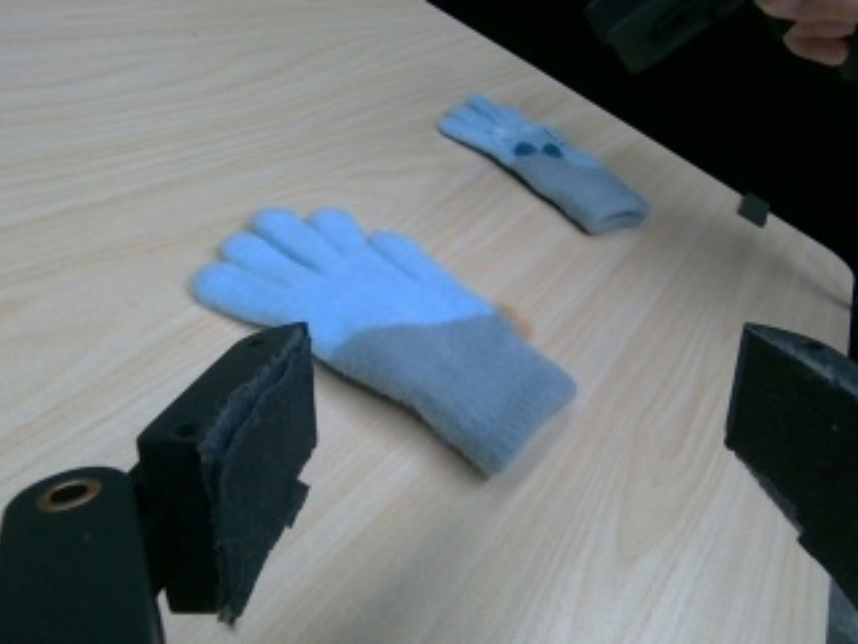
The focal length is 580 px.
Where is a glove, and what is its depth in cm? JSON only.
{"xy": [406, 331], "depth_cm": 19.9}
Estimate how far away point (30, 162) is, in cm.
21.2
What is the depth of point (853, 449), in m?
0.074
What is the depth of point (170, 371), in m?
0.173
